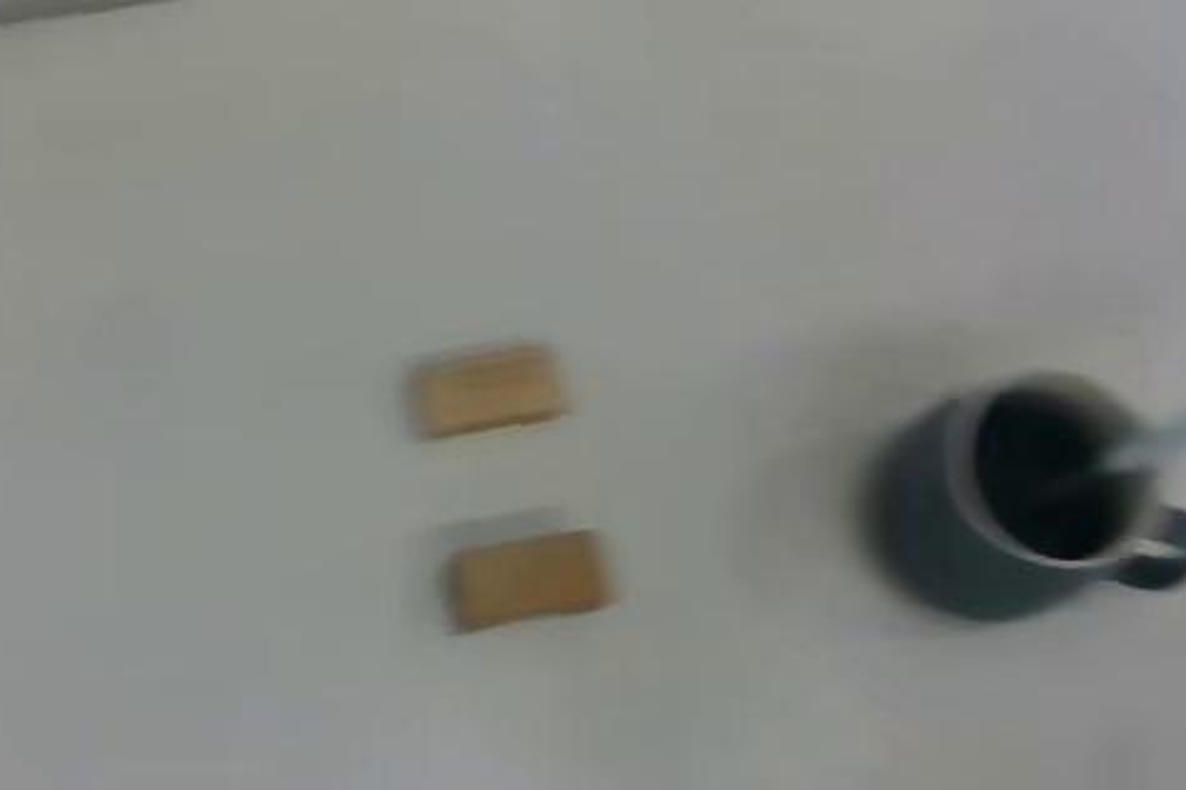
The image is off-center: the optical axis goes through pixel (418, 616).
Q1. Find the handle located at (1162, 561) in the camera frame (x right, y down, z forward) and report its coordinates in centimeters.
A1. (30.5, -2.2, 63.1)

Q2. Estimate the camera-relative 3D coordinates of the cup. Units: centimeters. Axes: x right, y down, z forward.
A2. (23.0, -3.8, 61.4)

